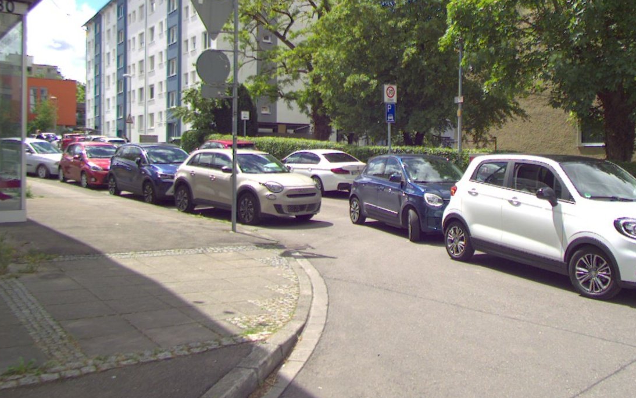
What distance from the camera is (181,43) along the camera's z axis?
47226mm

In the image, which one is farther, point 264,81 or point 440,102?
point 264,81

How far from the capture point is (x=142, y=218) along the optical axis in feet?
36.6

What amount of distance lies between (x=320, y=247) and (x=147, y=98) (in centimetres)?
4940

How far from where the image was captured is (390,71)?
2332cm

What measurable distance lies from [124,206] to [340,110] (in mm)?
13893

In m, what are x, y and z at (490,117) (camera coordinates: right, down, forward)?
(8.43, -3.81, 27.69)

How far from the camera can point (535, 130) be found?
28.4m

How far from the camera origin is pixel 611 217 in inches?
245

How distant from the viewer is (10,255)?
710 cm

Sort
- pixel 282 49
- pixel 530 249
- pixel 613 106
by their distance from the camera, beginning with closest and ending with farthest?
1. pixel 530 249
2. pixel 613 106
3. pixel 282 49

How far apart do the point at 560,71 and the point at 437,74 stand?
804 centimetres

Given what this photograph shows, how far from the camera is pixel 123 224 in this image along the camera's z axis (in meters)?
10.1

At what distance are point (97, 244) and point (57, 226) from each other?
202cm

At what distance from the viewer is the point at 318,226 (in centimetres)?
1183

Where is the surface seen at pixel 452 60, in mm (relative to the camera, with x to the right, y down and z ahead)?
(5310, -5288, 22434)

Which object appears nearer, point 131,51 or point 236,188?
point 236,188

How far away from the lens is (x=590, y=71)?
15.1 m

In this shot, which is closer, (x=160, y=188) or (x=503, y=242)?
(x=503, y=242)

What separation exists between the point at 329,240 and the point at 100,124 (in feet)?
236

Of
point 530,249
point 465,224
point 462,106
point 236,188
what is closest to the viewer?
point 530,249

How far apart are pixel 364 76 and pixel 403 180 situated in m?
12.6

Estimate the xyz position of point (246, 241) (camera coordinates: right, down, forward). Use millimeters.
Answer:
(-1128, 629, 9227)
